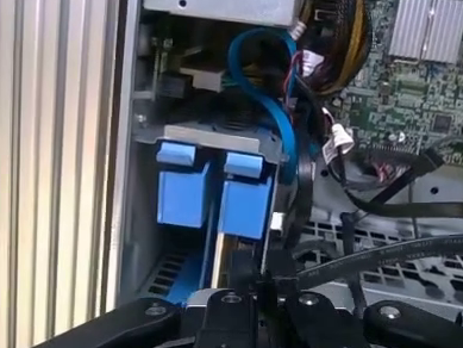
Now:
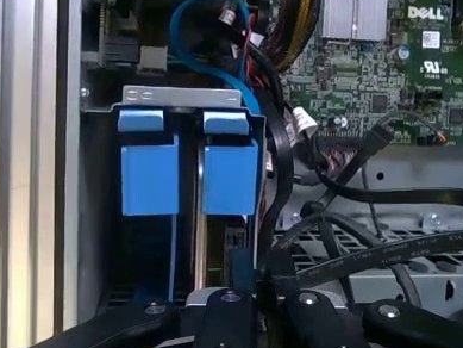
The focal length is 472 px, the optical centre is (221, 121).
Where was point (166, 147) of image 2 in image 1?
[195, 175]
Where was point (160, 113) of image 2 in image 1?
[191, 150]
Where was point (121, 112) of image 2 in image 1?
[163, 144]
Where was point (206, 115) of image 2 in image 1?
[229, 155]
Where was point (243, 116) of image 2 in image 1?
[259, 159]
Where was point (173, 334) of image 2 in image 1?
on the gripper
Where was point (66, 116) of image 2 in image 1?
[116, 148]
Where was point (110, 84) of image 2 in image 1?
[166, 107]
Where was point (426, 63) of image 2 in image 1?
out of view
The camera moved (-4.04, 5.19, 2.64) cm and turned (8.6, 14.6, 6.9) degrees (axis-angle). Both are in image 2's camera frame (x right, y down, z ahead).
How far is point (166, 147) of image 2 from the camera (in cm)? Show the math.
Same point in image 1: (195, 175)
Lens distortion: small
With the camera's turn undone = (195, 175) rotated by (-8.6, -14.6, -6.9) degrees = (79, 264)
Disparity in y = 264 - 147 = 117 px
Pixels from centre = 264 - 121 = 143 px
Depth = (focal length * move down - pixels from centre * move ahead) / disparity = (472 * 5.19 - 143 * 2.64) / 117 = (2449.68 - 377.52) / 117 = 2072.16 / 117 = 17.7 cm
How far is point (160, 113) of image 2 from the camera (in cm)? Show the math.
Same point in image 1: (191, 150)
Lens distortion: small
With the camera's turn undone = (191, 150) rotated by (-8.6, -14.6, -6.9) degrees = (72, 237)
Disparity in y = 237 - 113 = 124 px
Pixels from centre = 237 - 121 = 116 px
Depth = (focal length * move down - pixels from centre * move ahead) / disparity = (472 * 5.19 - 116 * 2.64) / 124 = (2449.68 - 306.24) / 124 = 2143.44 / 124 = 17.3 cm
